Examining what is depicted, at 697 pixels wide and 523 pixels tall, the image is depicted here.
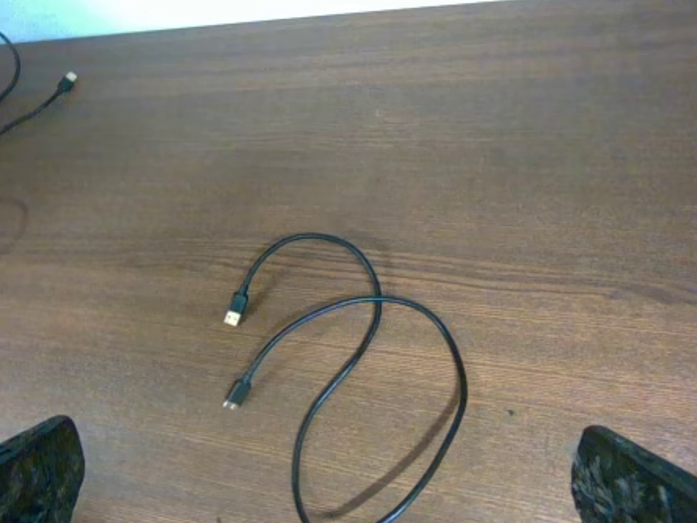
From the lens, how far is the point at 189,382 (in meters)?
0.48

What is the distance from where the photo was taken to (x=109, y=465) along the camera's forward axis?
449 mm

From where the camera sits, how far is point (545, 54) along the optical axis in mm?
601

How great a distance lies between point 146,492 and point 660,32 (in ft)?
2.34

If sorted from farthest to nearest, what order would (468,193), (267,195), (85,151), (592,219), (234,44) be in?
(234,44) → (85,151) → (267,195) → (468,193) → (592,219)

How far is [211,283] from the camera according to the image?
0.53 m

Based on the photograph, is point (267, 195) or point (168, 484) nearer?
point (168, 484)

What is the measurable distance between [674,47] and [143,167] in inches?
24.96

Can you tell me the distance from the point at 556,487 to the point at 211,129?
54.4cm

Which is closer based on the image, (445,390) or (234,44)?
(445,390)

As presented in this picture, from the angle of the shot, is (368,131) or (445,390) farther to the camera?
(368,131)

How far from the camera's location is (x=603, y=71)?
1.869 feet

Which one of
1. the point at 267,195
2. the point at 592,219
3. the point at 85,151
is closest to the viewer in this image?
the point at 592,219

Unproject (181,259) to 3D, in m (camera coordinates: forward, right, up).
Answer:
(0.552, -0.183, 0.002)

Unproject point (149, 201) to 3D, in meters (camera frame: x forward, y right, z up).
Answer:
(0.606, -0.240, 0.072)

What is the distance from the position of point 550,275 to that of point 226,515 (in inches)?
13.53

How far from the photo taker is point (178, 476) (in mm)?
433

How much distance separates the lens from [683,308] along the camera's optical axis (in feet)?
1.39

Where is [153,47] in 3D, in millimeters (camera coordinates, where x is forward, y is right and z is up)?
(772, -302, 330)

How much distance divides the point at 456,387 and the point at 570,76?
38.0 cm

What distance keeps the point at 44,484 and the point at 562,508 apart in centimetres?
38.1

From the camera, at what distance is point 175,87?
711mm

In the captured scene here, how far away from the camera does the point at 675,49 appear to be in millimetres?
566
